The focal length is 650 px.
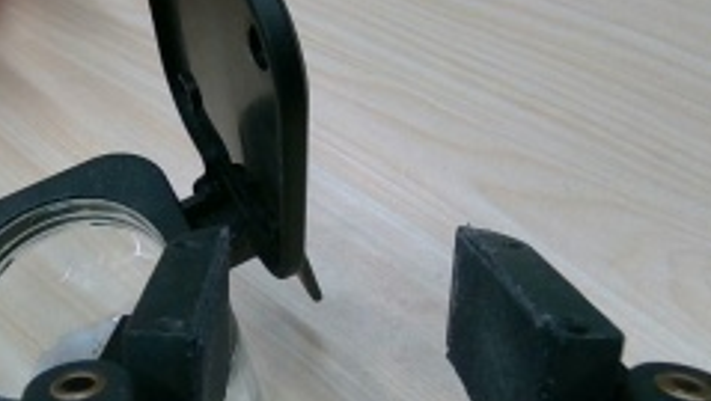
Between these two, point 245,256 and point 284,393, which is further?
point 284,393

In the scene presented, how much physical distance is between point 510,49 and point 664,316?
145 millimetres

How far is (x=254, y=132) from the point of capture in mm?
117

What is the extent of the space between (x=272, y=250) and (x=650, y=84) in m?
0.236

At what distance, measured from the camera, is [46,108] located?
0.985 ft

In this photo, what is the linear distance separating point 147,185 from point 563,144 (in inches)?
7.36

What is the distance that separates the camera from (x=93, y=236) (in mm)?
258

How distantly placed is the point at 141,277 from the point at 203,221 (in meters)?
0.097

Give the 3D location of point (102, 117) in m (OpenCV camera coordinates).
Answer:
(-0.120, -0.039, 0.296)

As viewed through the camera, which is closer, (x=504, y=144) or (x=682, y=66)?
(x=504, y=144)

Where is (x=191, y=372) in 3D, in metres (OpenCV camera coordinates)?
(-0.019, 0.020, 0.072)

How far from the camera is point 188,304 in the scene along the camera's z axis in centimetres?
7.8

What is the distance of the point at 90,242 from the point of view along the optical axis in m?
0.256

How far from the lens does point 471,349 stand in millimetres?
97

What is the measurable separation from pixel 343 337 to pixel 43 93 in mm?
196

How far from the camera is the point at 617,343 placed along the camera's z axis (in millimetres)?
73

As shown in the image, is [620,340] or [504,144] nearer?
[620,340]

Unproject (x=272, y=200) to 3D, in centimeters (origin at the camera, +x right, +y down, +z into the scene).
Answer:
(-1.5, 0.0, 11.3)

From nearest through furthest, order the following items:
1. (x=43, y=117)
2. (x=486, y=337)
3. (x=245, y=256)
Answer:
(x=486, y=337) → (x=245, y=256) → (x=43, y=117)

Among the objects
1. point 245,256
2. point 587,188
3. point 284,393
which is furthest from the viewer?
point 587,188

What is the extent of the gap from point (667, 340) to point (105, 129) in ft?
0.807

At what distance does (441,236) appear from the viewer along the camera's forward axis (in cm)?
25.9

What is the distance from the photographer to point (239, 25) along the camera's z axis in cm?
10.2
